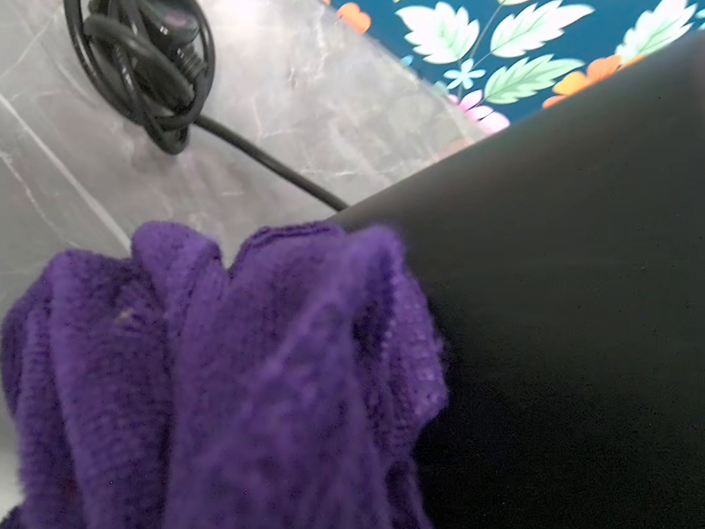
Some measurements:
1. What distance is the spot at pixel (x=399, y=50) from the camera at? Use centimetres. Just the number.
41.9
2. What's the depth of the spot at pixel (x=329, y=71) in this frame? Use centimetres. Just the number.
32.8
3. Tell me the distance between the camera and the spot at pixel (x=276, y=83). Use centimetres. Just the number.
28.6
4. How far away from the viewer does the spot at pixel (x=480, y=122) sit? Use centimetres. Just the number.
50.5
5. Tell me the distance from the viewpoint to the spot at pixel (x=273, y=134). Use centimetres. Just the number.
27.1
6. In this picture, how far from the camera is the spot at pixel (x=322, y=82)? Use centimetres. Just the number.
31.9
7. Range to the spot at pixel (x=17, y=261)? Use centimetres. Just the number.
15.2
